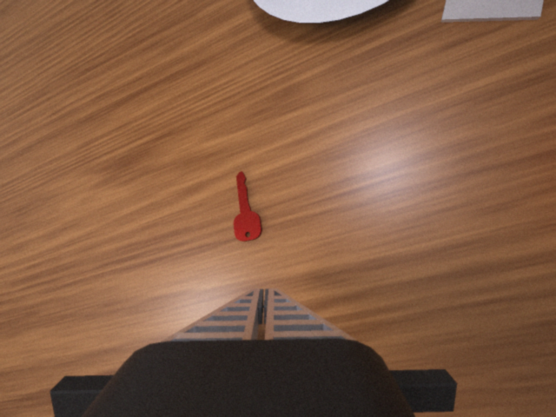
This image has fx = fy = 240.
The key located at (246, 215) has a depth from the camera of 17.0 cm.
In the pointing direction, the distance still to close between the jaws and the spot at pixel (540, 162) is 1.1 cm.
For the fingers to line up with the key located at (246, 215), the hand should shift 1.5 cm left.
The fingertips will meet the spot at pixel (240, 18) after a gripper-frame move of 2.5 cm left, 20.0 cm up and 12.1 cm forward.
The sideways correction needed to align the end effector with the spot at pixel (540, 162) is 14.9 cm right.
The spot at pixel (238, 178) is positioned to the gripper's left.
Pointing the TCP at the key located at (246, 215) means moving it in the image up.
Along the gripper's pointing direction, the spot at pixel (238, 178) lies ahead of the fingertips by 6.2 cm.
